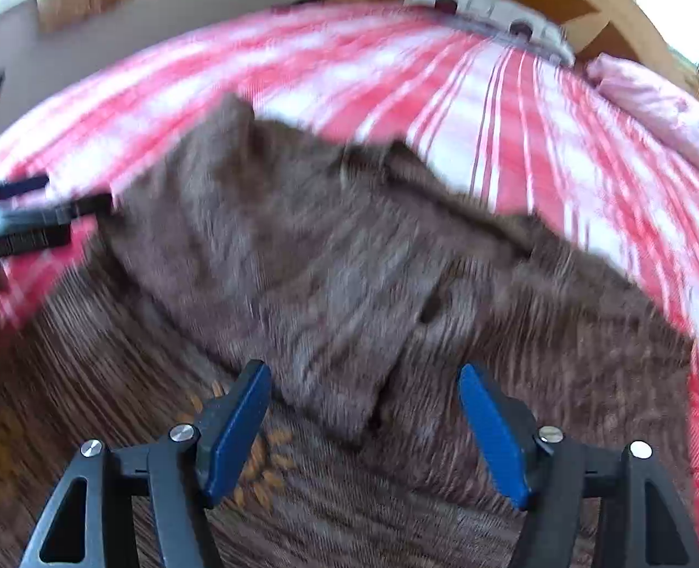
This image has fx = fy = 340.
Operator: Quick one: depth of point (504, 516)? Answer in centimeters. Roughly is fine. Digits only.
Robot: 12
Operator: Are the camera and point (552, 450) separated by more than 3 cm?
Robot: yep
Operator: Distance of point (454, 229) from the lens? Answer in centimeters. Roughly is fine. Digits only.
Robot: 23
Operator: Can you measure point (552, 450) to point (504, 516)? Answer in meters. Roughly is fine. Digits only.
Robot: 0.09
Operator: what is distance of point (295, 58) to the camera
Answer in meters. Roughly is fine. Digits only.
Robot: 0.44
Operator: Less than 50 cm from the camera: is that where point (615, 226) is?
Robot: yep
